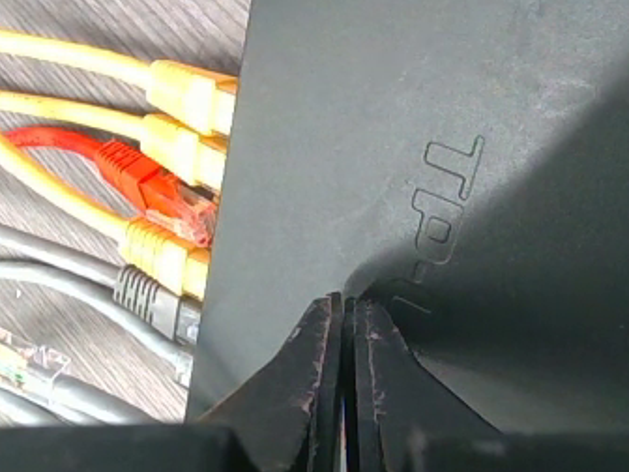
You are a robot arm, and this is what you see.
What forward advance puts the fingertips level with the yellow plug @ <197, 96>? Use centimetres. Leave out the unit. 4.8
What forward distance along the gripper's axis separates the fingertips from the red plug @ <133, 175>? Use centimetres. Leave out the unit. 4.9
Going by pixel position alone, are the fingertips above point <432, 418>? yes
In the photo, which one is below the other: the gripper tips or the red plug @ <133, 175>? the gripper tips
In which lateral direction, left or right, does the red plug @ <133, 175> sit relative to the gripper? left
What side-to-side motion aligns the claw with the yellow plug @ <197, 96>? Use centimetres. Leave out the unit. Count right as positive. -3.5
